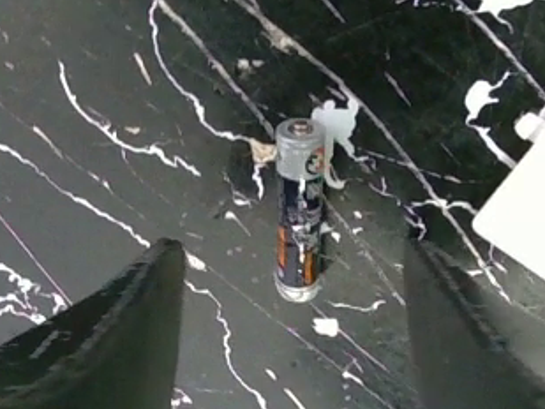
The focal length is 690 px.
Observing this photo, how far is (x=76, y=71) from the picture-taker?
15.6 centimetres

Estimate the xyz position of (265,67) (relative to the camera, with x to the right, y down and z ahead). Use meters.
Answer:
(-0.001, -0.028, 0.140)

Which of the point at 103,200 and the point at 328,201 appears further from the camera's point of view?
the point at 103,200

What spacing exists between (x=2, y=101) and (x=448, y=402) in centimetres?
12.4

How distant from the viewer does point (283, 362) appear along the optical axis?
0.607 feet

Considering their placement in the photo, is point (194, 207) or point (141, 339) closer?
point (141, 339)

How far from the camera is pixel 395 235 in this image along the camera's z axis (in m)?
0.15

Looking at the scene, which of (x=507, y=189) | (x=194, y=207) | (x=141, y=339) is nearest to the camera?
(x=141, y=339)

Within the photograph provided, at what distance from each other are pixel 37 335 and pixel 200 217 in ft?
0.24

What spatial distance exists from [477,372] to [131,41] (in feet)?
0.32

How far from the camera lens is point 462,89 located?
128 mm

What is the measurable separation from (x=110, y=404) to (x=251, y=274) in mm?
78

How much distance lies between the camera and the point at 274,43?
5.36 inches

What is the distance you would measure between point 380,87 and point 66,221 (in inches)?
3.72

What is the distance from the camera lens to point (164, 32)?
0.14 metres

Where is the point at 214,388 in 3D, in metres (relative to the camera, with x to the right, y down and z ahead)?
(-0.016, 0.053, 0.201)

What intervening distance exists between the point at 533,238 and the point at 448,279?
0.03m

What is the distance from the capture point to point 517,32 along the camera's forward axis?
0.12 metres

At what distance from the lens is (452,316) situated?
10.6 cm

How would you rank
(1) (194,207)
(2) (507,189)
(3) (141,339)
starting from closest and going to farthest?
1. (3) (141,339)
2. (2) (507,189)
3. (1) (194,207)

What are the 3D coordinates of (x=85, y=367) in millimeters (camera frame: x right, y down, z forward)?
(-23, 20, 86)

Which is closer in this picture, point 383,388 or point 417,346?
point 417,346

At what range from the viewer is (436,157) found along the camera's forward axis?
0.14 metres
